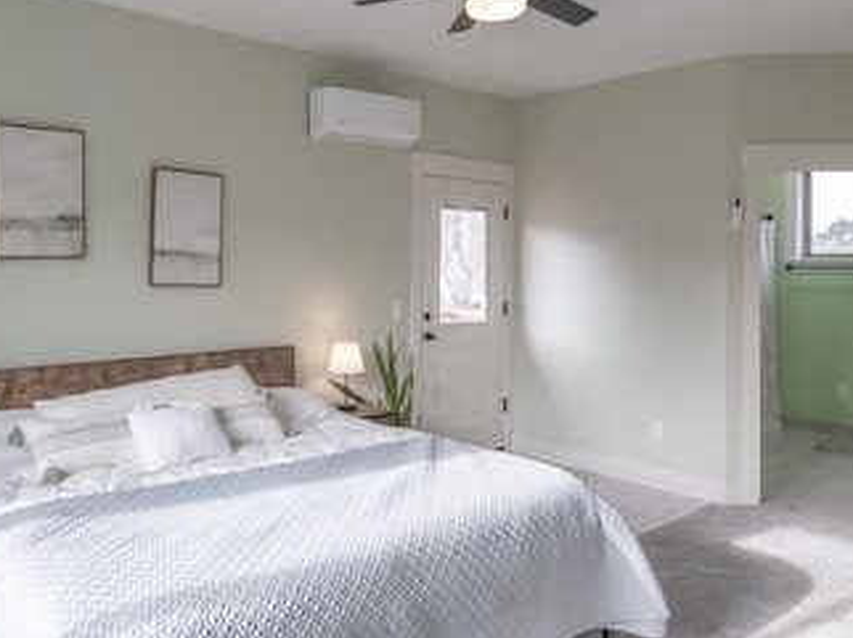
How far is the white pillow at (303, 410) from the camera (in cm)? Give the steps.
Edges: (273, 411), (340, 411)
Actual size ≈ 32.7 cm
Size in pixels = 340 - 273 = 67 px
Focal length ≈ 760 px
Distance from the camera = focal length × actual size / size in pixels = 760 × 32.7 / 67 = 370.9 cm
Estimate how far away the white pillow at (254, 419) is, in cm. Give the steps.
Edges: (223, 430), (276, 414)
Actual size ≈ 23.8 cm
Size in pixels = √((276 - 223)² + (430 - 414)²) = 55 px
Distance from the camera = focal length × actual size / size in pixels = 760 × 23.8 / 55 = 328.9 cm
